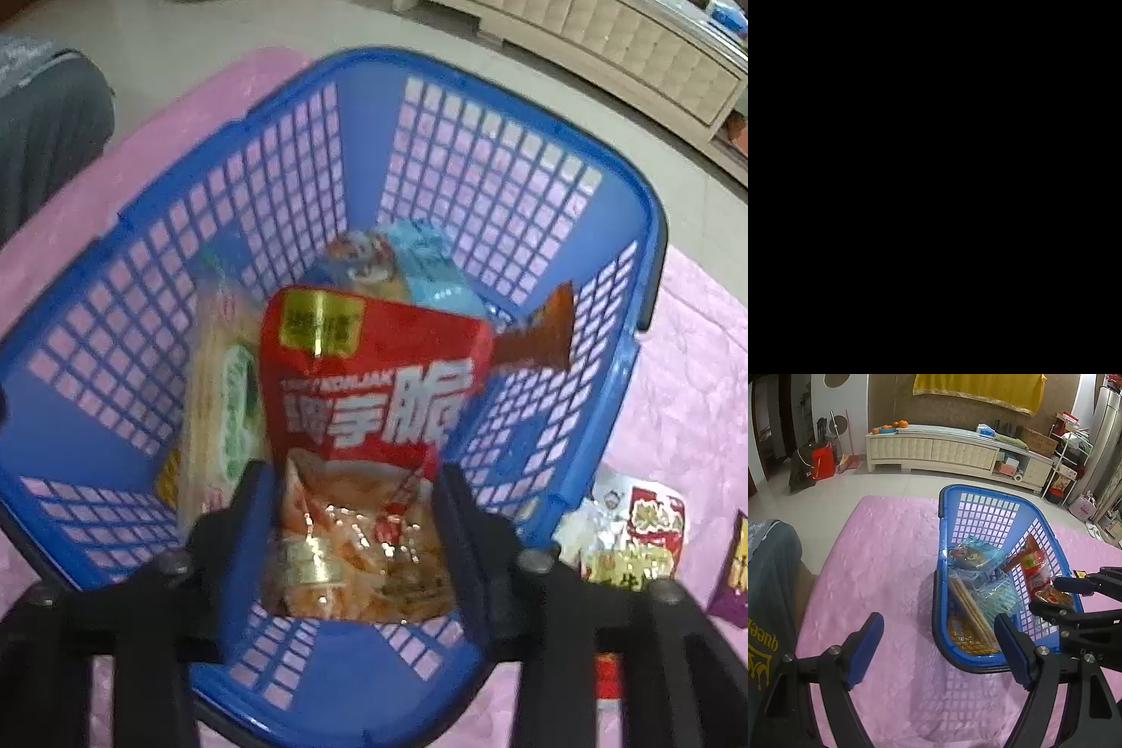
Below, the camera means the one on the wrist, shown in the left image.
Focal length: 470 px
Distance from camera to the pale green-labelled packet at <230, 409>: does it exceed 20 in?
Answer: No
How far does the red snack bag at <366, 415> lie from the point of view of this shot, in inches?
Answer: Approximately 4.2 in
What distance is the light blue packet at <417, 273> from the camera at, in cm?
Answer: Approximately 23.4 cm
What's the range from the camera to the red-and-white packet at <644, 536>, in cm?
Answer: Approximately 22.6 cm
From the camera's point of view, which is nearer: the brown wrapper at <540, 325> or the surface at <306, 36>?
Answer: The brown wrapper at <540, 325>
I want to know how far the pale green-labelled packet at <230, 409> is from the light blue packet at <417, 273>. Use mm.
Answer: Approximately 116 mm
